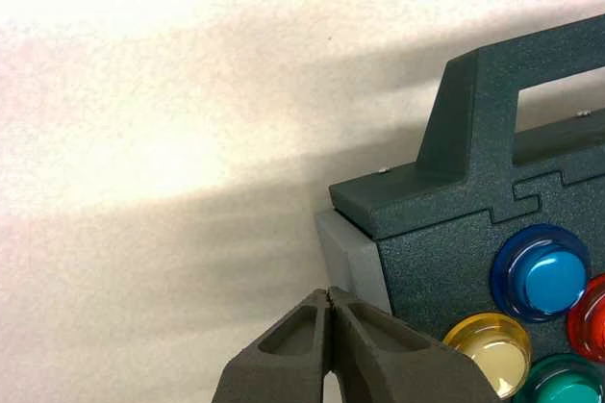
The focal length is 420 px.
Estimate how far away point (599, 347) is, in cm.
13.2
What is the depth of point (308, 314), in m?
0.114
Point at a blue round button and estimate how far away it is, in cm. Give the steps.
Position in the image: (538, 278)
Edge pixels: (528, 319), (551, 225)
Apparent span = sqrt((551 - 528)^2 + (319 - 225)^2) = 97 px
Physical span: about 3.0 cm
Distance = focal length * physical span / apparent span = 420 * 3.0 / 97 = 13.0 cm
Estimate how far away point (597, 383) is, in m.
0.137
